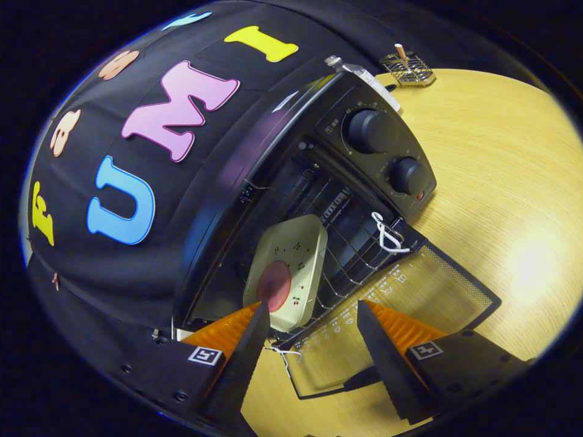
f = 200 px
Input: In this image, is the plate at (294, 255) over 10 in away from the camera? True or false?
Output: false
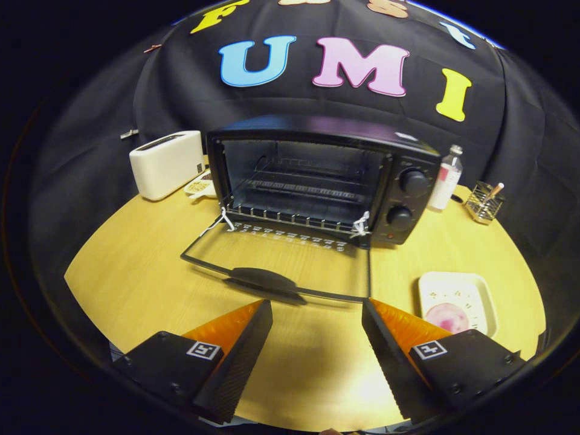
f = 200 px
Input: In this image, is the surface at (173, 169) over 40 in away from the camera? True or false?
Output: false
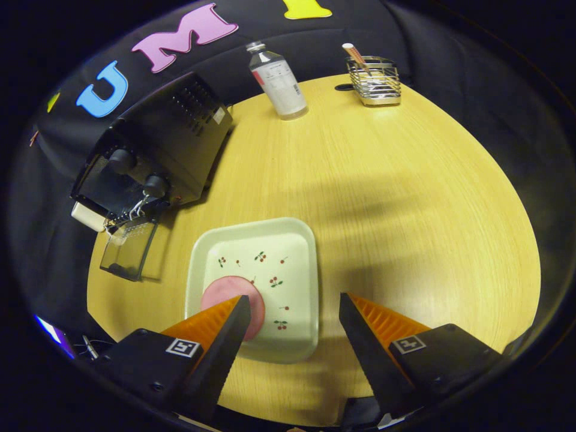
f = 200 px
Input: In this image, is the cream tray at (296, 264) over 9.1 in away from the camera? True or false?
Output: false
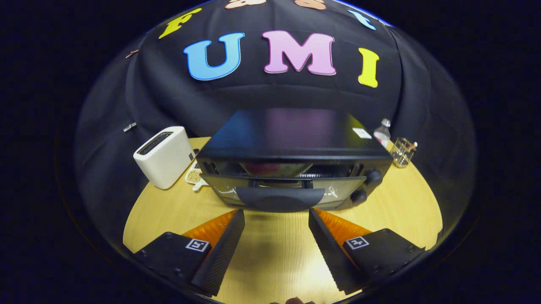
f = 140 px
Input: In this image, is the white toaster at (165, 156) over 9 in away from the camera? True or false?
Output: true
